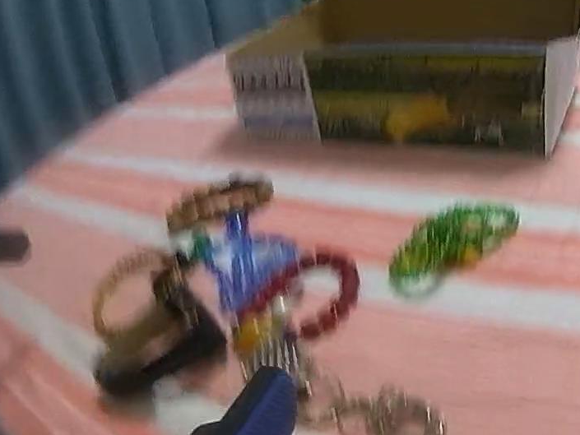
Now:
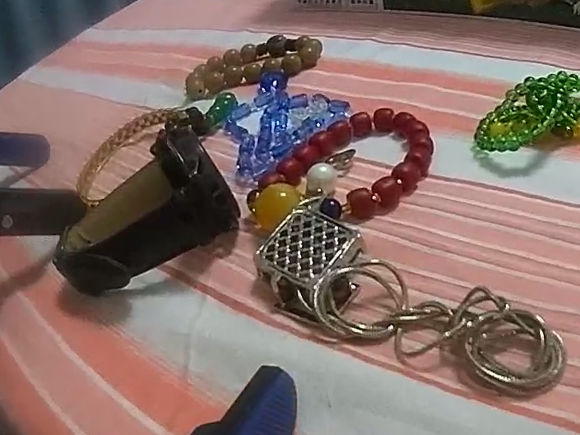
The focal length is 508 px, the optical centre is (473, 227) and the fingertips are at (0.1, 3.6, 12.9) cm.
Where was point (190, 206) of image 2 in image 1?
[189, 331]
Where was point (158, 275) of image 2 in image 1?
[174, 386]
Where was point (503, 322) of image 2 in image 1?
[405, 408]
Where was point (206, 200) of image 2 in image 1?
[200, 326]
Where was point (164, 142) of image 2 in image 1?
[160, 280]
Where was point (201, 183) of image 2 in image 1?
[194, 314]
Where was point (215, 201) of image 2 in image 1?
[207, 327]
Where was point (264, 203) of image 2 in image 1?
[243, 333]
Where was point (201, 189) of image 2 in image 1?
[196, 318]
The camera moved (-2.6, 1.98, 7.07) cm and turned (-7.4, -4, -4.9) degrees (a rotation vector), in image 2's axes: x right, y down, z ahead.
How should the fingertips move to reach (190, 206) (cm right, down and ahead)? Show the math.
Same point in image 1: (189, 331)
Lens distortion: too large to triangulate
Estimated depth ≈ 13.8 cm
Right of the camera ≈ -8.7 cm
Down from the camera ≈ -0.6 cm
Offset = (right, down, depth) - fingertips = (-8.7, -0.6, 13.8) - (0.1, 3.6, 12.9) = (-8.8, -4.2, 0.9) cm
Between the fingers? no
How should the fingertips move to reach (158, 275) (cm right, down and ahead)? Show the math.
Same point in image 1: (174, 386)
Lens distortion: too large to triangulate
Estimated depth ≈ 14.6 cm
Right of the camera ≈ -10.6 cm
Down from the camera ≈ 1.6 cm
Offset = (right, down, depth) - fingertips = (-10.6, 1.6, 14.6) - (0.1, 3.6, 12.9) = (-10.7, -2.0, 1.7) cm
Between the fingers? no
